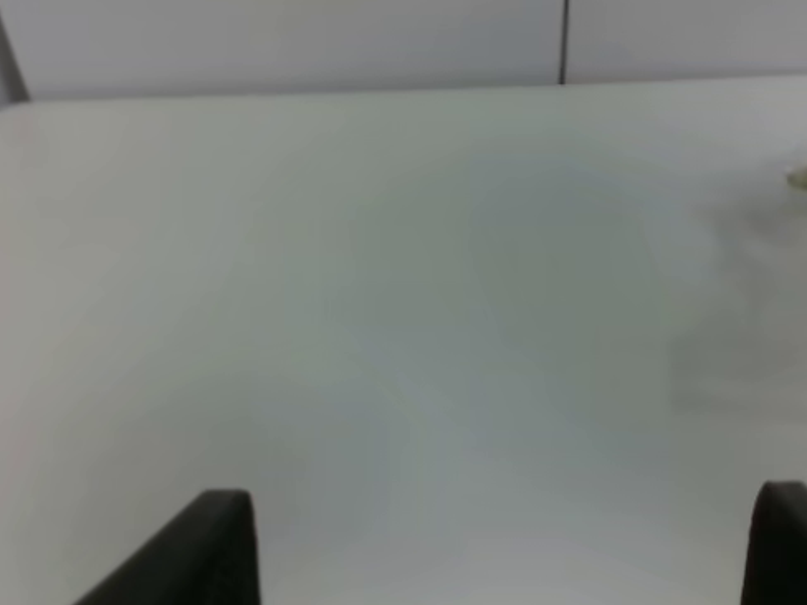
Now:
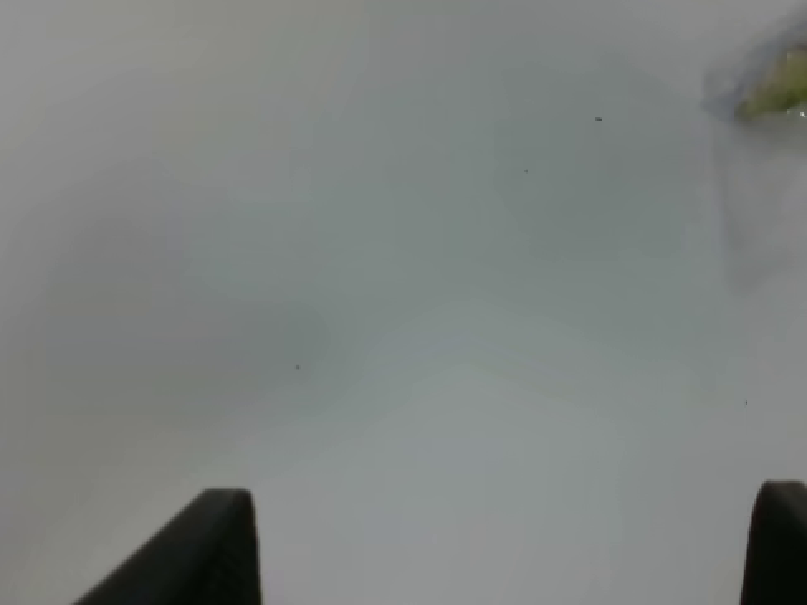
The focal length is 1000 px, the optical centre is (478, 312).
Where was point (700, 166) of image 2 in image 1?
[766, 384]
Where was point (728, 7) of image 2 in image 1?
[784, 239]
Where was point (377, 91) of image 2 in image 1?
[473, 322]
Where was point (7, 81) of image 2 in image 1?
[161, 324]
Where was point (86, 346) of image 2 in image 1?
hidden
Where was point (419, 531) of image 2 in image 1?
out of view
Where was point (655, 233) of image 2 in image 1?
[727, 448]
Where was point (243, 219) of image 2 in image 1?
[358, 439]
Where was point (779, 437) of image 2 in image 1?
out of view
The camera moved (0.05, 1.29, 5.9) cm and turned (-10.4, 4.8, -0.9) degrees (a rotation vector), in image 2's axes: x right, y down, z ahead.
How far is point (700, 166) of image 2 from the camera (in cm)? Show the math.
Same point in image 1: (766, 384)
Lens distortion: small
Corrected for the turn = (766, 384) rotated by (10.4, -4.8, 0.9) degrees = (678, 206)
Shift in y = 206 − 166 = 40 px
Pixels from centre = 206 − 312 = -106 px
Depth = (focal length × move down − pixels from centre × move ahead) ÷ shift = (1000 × 1.29 − (-106) × 5.9) ÷ 40 = (1290 − (-625.4)) ÷ 40 = 1915.4 ÷ 40 = 47.9 cm
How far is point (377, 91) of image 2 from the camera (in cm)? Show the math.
Same point in image 1: (473, 322)
Lens distortion: small
Corrected for the turn = (473, 322) rotated by (10.4, -4.8, 0.9) degrees = (389, 138)
Shift in y = 138 − 91 = 47 px
Pixels from centre = 138 − 312 = -174 px
Depth = (focal length × move down − pixels from centre × move ahead) ÷ shift = (1000 × 1.29 − (-174) × 5.9) ÷ 47 = (1290 − (-1026.6)) ÷ 47 = 2316.6 ÷ 47 = 49.3 cm
